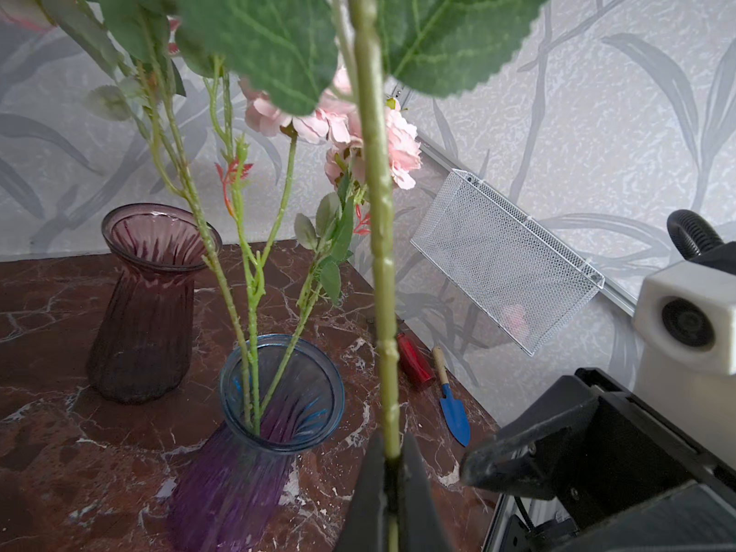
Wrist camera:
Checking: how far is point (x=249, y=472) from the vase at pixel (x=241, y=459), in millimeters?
approximately 16 mm
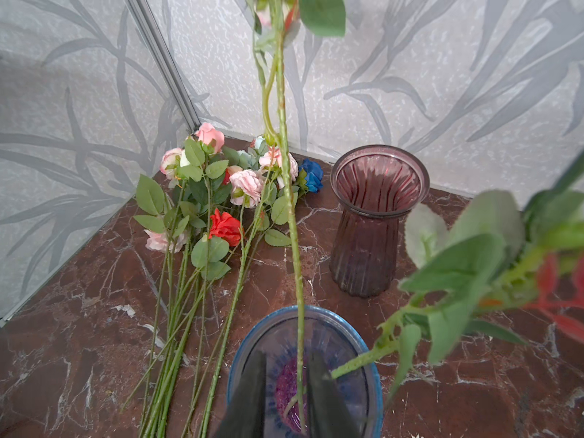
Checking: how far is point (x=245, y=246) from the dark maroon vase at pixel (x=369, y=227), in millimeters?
approximately 248 mm
